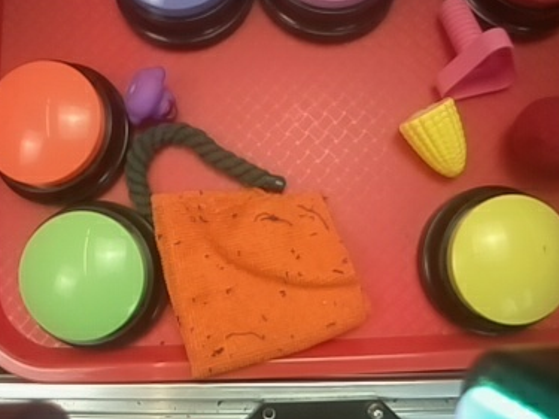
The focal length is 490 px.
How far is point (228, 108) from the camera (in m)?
0.30
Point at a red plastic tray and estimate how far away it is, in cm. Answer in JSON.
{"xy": [315, 114], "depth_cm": 30.0}
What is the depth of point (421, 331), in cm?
29.4
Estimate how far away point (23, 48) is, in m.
0.30
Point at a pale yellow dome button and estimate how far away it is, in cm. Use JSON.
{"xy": [512, 258], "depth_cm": 26.2}
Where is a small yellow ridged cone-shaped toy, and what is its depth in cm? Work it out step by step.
Pixel: (437, 136)
Edges: (423, 109), (457, 177)
Size in the image = √((457 − 423)² + (177 − 109)²) = 76 px
Physical size ≈ 4.4 cm
Depth = focal length × physical size ÷ size in the image = 490 × 4.4 ÷ 76 = 28.4 cm
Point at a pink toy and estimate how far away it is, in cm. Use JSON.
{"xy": [477, 52], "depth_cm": 26.6}
